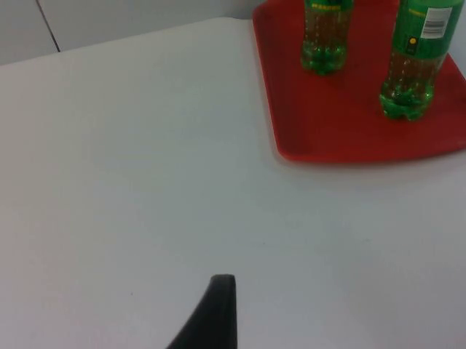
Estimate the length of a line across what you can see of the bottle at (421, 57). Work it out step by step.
True size ~ 5.5 cm
Edge pixels: (392, 50), (442, 63)
Size in pixels = sqrt((442 - 392)**2 + (63 - 50)**2) = 52 px
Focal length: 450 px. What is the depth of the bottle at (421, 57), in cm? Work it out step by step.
Depth = focal length * true size / size in pixels = 450 * 5.5 / 52 = 47.6 cm
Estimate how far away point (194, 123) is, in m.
0.582
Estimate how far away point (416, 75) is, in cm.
51.0
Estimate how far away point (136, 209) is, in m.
0.499
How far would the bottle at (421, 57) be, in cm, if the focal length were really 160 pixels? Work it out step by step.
Depth = focal length * true size / size in pixels = 160 * 5.5 / 52 = 16.9 cm
